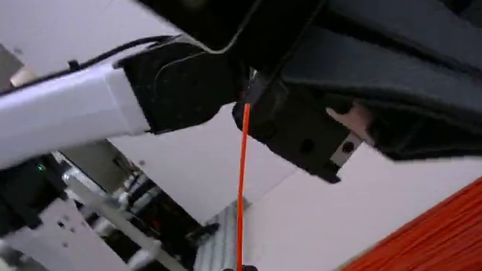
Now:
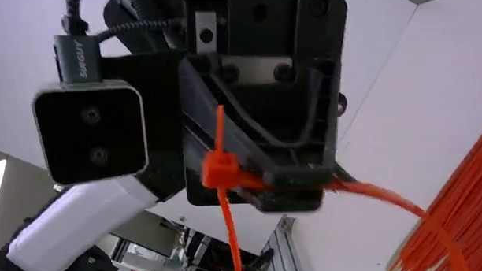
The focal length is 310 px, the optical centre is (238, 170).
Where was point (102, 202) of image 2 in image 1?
[84, 107]
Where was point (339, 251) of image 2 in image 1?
[283, 248]
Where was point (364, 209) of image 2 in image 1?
[322, 218]
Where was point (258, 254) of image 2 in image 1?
[202, 223]
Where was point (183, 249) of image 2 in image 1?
[127, 193]
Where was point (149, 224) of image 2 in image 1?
[102, 156]
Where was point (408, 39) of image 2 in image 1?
hidden
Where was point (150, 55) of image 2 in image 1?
moved
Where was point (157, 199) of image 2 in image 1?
[149, 129]
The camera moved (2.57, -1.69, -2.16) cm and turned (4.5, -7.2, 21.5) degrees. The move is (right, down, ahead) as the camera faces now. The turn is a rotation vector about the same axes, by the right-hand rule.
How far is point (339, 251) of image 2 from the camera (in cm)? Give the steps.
Same point in image 1: (283, 248)
Lens distortion: small
Corrected for the turn = (283, 248) rotated by (-4.5, 7.2, -21.5) degrees = (356, 246)
Parallax in x = 356 - 339 = 17 px
Pixels from centre = 356 - 238 = 118 px
Depth = (focal length * move right - pixels from centre * move ahead) / parallax = (310 * 2.57 - 118 * (-2.16)) / 17 = (796.7 - (-254.88)) / 17 = 1051.58 / 17 = 61.9 cm
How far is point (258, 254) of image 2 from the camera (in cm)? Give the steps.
Same point in image 1: (202, 223)
Lens distortion: small
Corrected for the turn = (202, 223) rotated by (-4.5, 7.2, -21.5) degrees = (267, 250)
Parallax in x = 267 - 258 = 9 px, too small to triangulate
Estimated depth: about 92.8 cm
